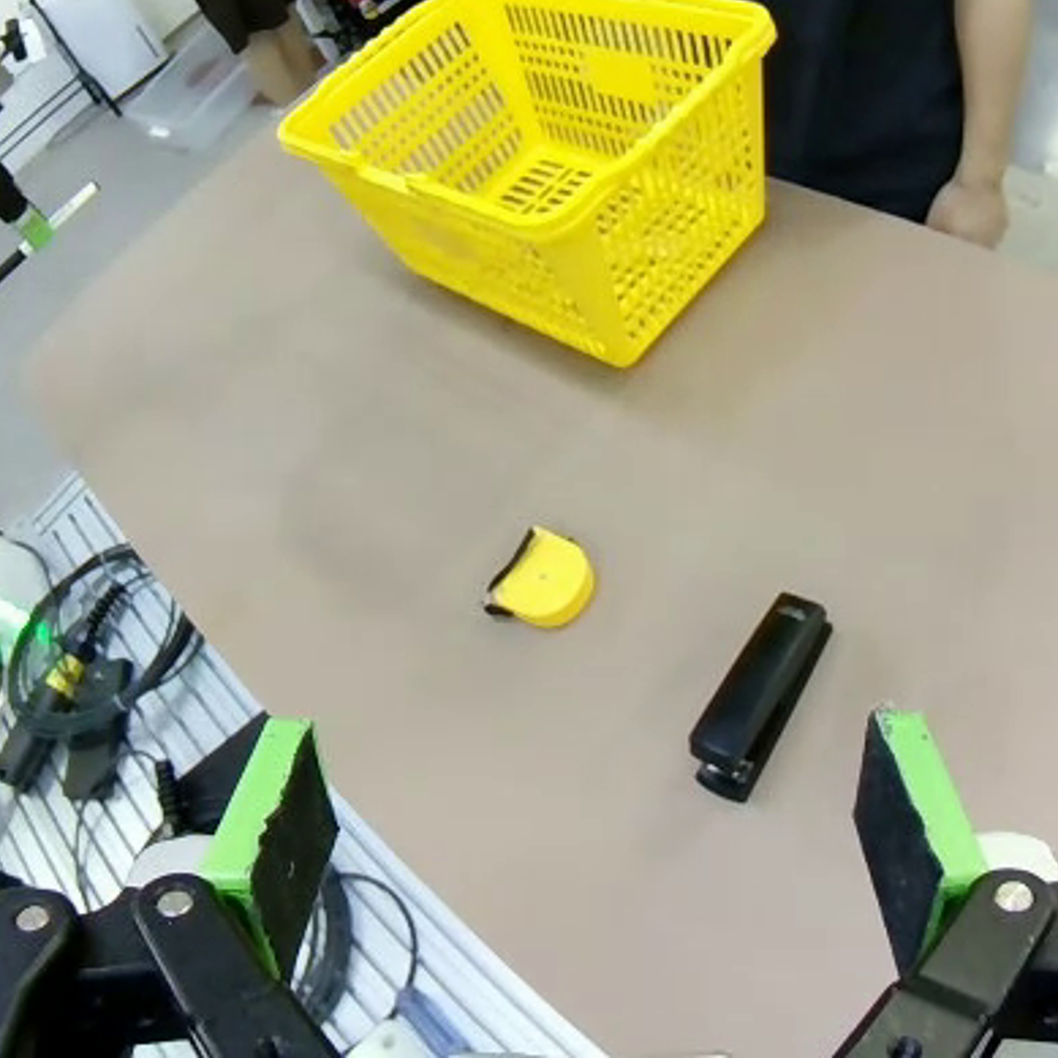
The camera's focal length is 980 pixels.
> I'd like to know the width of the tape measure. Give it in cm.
6.1
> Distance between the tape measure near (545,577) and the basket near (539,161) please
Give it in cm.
47.0
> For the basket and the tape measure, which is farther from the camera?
basket
